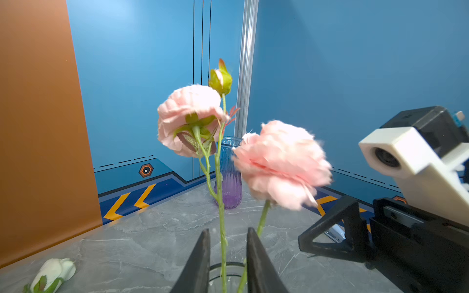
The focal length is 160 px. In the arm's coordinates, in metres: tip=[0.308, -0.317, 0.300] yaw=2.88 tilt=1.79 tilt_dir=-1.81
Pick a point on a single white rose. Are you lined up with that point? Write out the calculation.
Single white rose: pixel (54, 272)
Spot straight below the gripper: below the image
Offset right in the image: about -0.310 m
Offset up in the image: about 0.164 m
Image right, in the arm's axes = (cos(yaw), sin(yaw)) = (cos(2.88), sin(2.88)) = (-0.966, 0.259)
Image up, in the arm's axes = (-sin(yaw), cos(yaw)) = (-0.259, -0.966)
Move = offset right * image right + offset up * image up = -0.310 * (-0.966, 0.259) + 0.164 * (-0.259, -0.966) = (0.257, -0.239) m
Goal = tip + move = (0.308, -0.317) + (0.257, -0.239) = (0.565, -0.556) m
Length of the move = sqrt(0.257^2 + (-0.239)^2) = 0.351 m
Lined up (within 0.02 m)? 0.351 >= 0.02, so no
